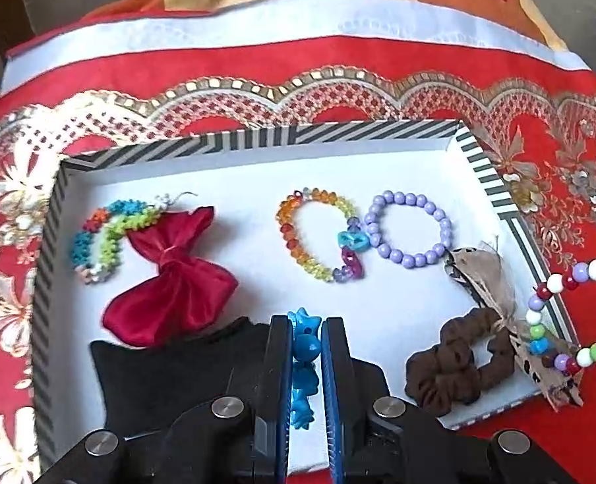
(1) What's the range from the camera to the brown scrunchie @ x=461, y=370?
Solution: 21.3 cm
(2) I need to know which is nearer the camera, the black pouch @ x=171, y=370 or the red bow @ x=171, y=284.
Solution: the black pouch
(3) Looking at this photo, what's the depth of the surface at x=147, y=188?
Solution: 29.1 cm
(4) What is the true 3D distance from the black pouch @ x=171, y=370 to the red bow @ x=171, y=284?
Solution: 5.5 cm
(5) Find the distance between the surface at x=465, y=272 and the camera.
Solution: 25.0 cm
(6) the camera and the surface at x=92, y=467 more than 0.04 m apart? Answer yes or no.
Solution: yes
